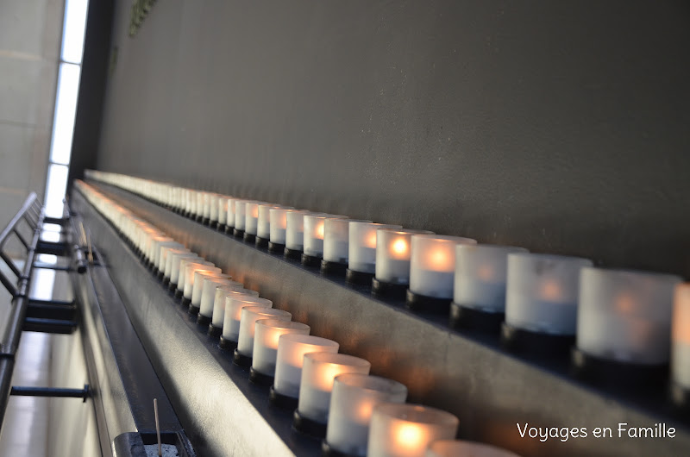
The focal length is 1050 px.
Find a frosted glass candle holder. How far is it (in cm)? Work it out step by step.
Location: (625, 315)
Edge pixels: (580, 291), (668, 337)
Size in pixels = √((668 − 580)² + (337 − 291)²) = 99 px
True size ≈ 6.2 cm
Depth = focal length × true size / size in pixels = 1050 × 6.2 / 99 = 65.8 cm
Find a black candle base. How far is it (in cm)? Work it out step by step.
Location: (617, 372)
Edge pixels: (573, 365), (665, 379)
Size in pixels = √((665 − 573)² + (379 − 365)²) = 93 px
True size ≈ 5.8 cm
Depth = focal length × true size / size in pixels = 1050 × 5.8 / 93 = 65.5 cm
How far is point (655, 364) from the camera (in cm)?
64.7
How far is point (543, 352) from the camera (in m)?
0.717
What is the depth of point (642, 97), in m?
0.767
